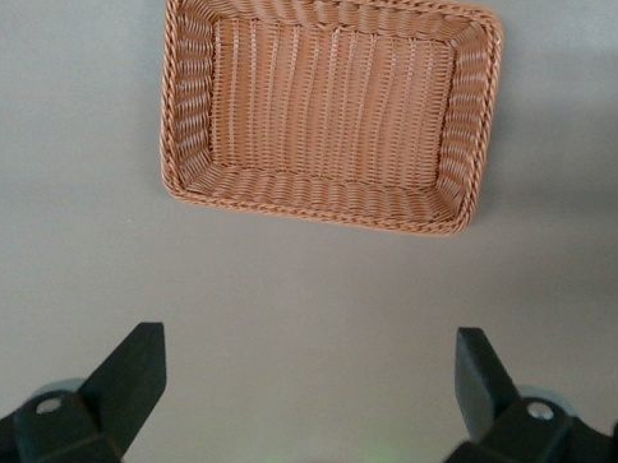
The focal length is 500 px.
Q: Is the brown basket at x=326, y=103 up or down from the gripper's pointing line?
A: The gripper should go up.
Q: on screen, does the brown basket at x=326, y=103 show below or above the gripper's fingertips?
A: In the frame, the brown basket at x=326, y=103 is above the gripper's fingertips.
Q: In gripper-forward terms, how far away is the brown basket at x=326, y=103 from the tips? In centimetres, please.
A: About 42.0 cm, forward only.
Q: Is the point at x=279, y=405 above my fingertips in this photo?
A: No.
